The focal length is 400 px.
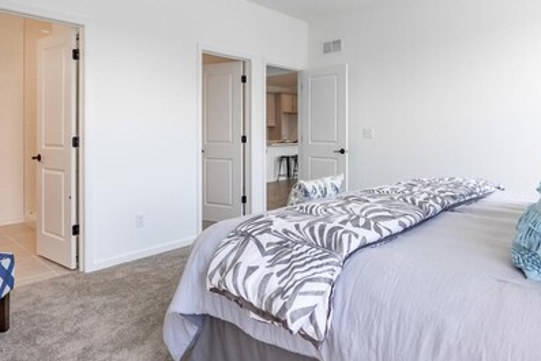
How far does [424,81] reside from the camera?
4.16 meters

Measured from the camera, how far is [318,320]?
114cm

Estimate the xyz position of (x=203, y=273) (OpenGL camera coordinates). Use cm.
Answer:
(-26, -37, -165)

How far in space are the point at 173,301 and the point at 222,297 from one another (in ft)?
0.87

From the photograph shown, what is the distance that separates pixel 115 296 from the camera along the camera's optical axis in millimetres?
2868

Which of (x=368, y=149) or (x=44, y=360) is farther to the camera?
(x=368, y=149)

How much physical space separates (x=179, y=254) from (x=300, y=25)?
326 cm

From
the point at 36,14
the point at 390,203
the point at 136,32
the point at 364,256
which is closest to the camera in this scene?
the point at 364,256

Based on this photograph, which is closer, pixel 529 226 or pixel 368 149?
pixel 529 226

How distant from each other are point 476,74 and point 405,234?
3037 mm

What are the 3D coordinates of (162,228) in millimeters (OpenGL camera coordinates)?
(-1012, -444, -3901)

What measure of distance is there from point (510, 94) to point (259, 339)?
3.45 metres

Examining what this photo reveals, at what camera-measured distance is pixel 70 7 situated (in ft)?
10.3

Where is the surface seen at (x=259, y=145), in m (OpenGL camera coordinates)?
(-0.12, 0.43, -4.78)

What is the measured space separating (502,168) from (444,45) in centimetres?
137

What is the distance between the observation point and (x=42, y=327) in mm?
2446

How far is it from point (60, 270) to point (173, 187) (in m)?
1.15

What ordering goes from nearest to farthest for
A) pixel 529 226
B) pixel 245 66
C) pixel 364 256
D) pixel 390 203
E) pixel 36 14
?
pixel 529 226
pixel 364 256
pixel 390 203
pixel 36 14
pixel 245 66

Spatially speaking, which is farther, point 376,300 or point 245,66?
point 245,66

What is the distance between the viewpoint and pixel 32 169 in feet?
17.1

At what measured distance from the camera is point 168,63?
379 centimetres

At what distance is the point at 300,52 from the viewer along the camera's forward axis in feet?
16.9

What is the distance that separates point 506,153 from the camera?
3.68 m
